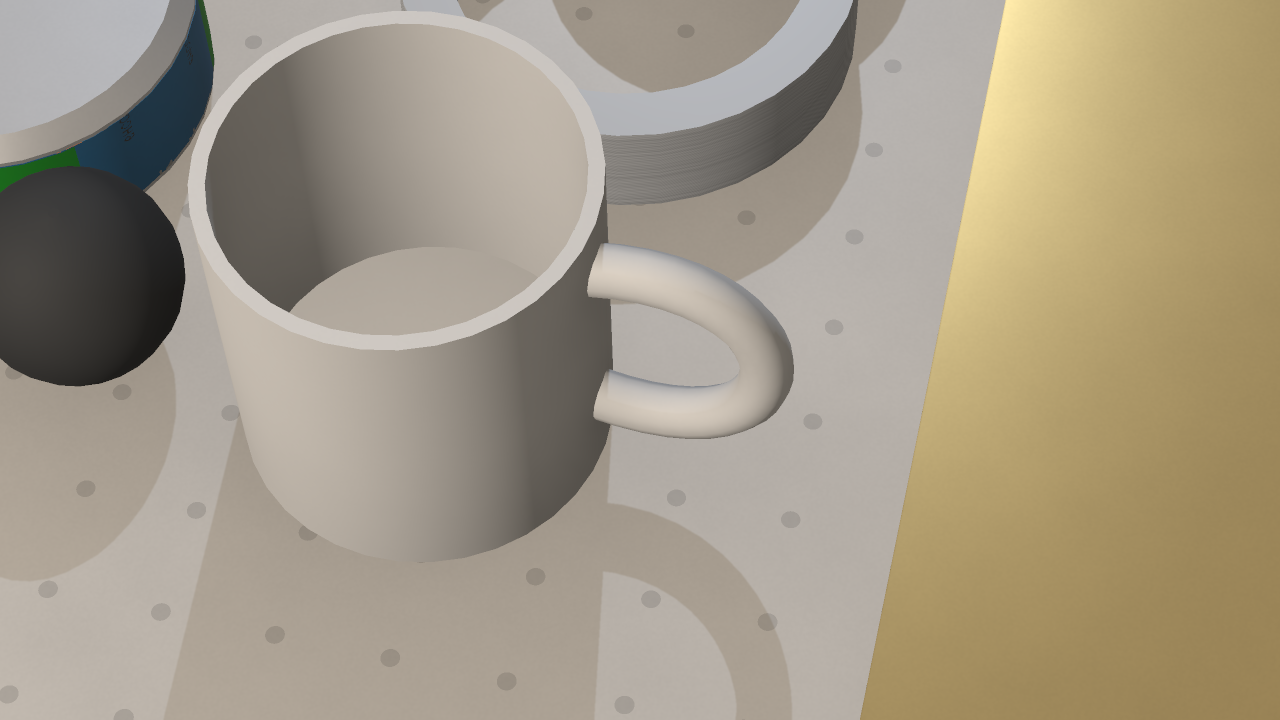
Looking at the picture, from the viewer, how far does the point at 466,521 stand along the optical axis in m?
0.539

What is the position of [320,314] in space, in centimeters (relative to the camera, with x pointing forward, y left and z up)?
(57.6, 6.4, 0.9)

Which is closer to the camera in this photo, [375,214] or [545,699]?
[545,699]

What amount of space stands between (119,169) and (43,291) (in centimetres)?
4.9

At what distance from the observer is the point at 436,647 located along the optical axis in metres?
0.541

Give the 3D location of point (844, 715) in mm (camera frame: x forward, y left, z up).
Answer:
(532, -38, -66)

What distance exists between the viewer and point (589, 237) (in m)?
0.499

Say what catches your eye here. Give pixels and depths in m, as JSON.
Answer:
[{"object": "ball", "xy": [84, 276], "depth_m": 0.540}]

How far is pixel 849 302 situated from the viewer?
581 millimetres

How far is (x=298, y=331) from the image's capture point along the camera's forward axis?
488 millimetres

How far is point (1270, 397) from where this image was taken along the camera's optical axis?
56.8 cm

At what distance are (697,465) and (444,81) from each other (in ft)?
0.296

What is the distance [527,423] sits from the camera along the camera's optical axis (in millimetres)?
521

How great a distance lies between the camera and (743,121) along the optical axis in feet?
1.902

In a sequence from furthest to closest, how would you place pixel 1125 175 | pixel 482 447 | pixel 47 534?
pixel 1125 175
pixel 47 534
pixel 482 447

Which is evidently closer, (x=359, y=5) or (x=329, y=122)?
(x=329, y=122)

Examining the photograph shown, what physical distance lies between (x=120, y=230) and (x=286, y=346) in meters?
0.067
